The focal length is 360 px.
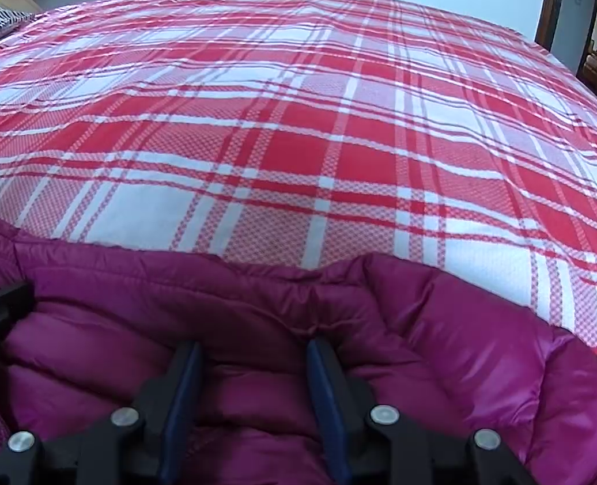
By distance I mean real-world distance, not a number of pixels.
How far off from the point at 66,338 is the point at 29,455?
5.9 cm

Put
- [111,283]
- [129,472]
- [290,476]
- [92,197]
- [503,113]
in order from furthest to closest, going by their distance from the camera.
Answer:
[503,113] > [92,197] > [111,283] > [290,476] > [129,472]

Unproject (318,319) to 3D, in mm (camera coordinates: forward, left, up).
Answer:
(120, -7, -26)

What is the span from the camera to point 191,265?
0.399 ft

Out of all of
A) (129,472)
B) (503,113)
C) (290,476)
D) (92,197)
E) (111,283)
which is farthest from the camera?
(503,113)

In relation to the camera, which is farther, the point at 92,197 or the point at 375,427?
the point at 92,197

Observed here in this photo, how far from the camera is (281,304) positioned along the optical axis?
120mm

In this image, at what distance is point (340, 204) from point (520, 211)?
10.3 centimetres

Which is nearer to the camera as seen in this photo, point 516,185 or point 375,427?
point 375,427

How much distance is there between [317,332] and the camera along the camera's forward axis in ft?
0.39

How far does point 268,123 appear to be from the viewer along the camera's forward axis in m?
0.21

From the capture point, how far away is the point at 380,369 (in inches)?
4.26

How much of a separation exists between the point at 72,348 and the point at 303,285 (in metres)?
0.09

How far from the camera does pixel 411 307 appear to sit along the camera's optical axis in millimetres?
120

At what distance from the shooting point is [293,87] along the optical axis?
0.26 metres

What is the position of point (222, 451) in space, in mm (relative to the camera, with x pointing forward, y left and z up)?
(90, 21, -62)

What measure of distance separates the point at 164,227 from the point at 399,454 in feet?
0.42

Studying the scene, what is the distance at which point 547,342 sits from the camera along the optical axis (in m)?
0.11

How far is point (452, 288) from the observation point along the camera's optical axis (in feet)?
0.40

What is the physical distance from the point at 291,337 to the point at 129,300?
0.193 feet

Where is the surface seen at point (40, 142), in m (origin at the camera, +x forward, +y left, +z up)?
(0.204, 0.187, 0.078)

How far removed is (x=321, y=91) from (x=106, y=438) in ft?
0.83

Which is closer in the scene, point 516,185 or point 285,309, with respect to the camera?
point 285,309
